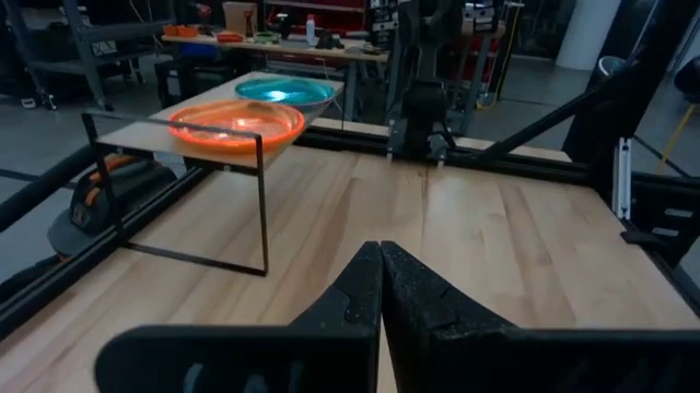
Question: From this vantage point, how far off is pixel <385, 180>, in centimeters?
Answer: approx. 66.9 cm

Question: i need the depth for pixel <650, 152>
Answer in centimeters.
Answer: approx. 313.8 cm

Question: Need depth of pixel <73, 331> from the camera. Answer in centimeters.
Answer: approx. 34.9 cm

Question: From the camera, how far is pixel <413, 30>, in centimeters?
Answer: approx. 47.2 cm

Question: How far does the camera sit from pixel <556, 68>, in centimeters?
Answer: approx. 504.1 cm

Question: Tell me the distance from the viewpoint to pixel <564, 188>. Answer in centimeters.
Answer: approx. 69.4 cm

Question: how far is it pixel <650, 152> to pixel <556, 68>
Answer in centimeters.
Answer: approx. 241.8 cm

